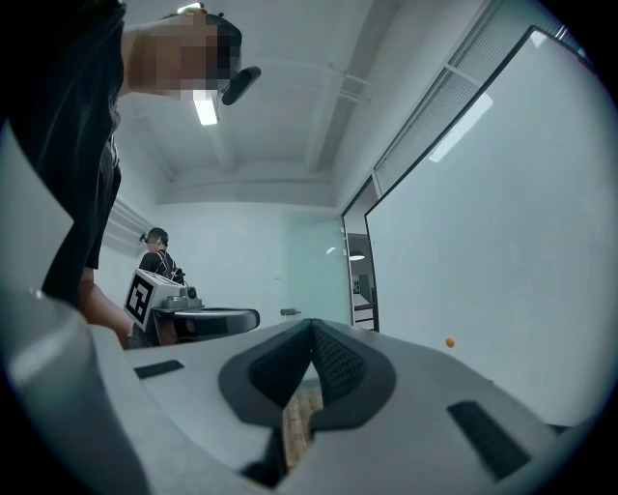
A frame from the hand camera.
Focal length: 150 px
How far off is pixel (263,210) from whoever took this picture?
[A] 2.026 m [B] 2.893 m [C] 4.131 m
[A]
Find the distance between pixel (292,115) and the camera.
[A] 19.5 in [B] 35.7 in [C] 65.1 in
[C]
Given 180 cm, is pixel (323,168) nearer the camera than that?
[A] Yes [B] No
[B]
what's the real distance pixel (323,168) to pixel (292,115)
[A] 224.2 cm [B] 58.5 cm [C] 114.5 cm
[C]
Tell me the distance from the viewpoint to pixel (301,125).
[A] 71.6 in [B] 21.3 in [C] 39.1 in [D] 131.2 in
[A]
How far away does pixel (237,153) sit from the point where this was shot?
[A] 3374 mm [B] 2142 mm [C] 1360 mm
[B]
